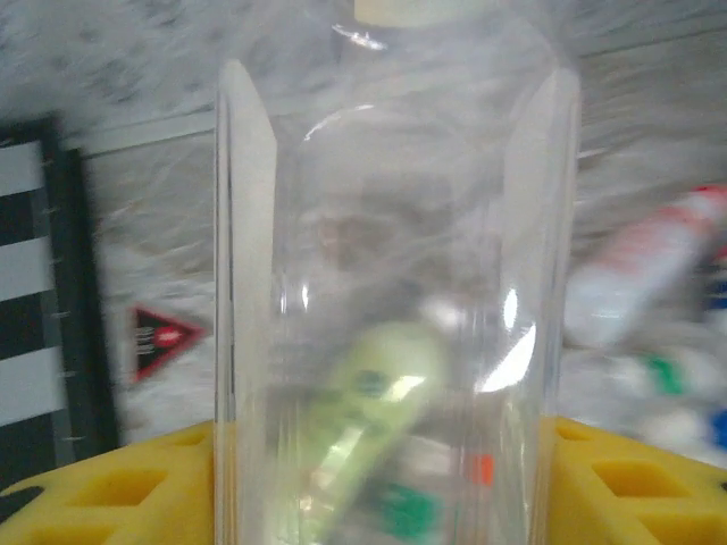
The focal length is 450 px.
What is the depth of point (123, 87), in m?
0.367
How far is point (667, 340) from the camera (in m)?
0.367
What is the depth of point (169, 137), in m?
0.389
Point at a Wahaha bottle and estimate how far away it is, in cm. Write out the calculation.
Pixel: (648, 256)
Edge pixels: (618, 234), (669, 285)
Size in the image = √((669 - 618)² + (285 - 234)²) = 72 px
Actual size ≈ 5.3 cm
Distance from the camera = focal length × actual size / size in the image = 450 × 5.3 / 72 = 33.1 cm
